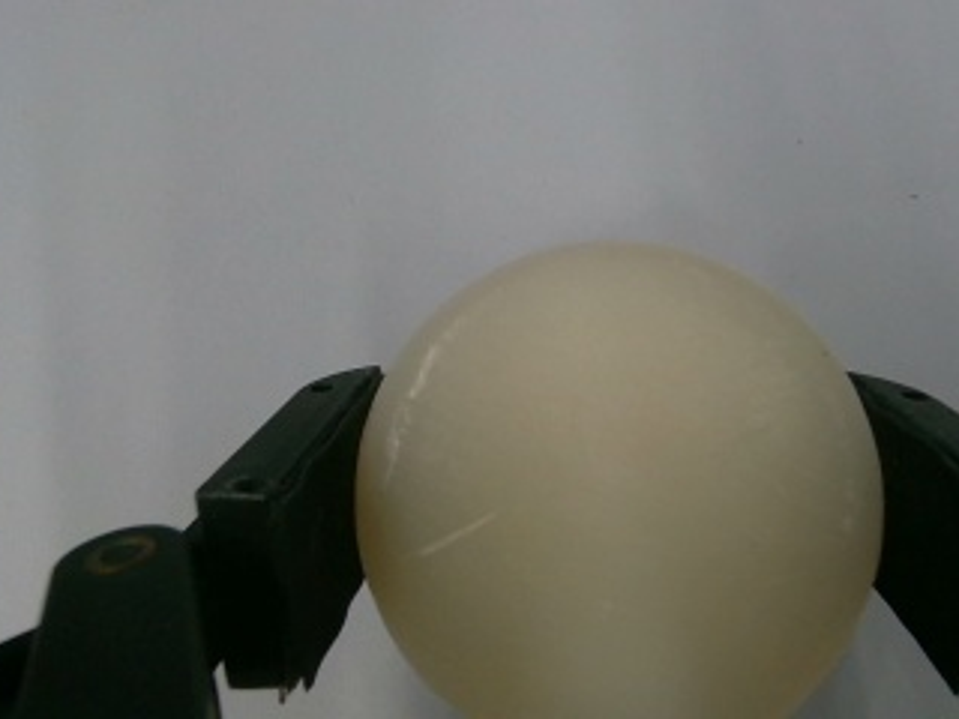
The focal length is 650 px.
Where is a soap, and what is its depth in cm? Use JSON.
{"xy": [618, 480], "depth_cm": 7.2}
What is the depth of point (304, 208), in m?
0.118
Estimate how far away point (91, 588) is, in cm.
5.8
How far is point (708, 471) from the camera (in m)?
0.071
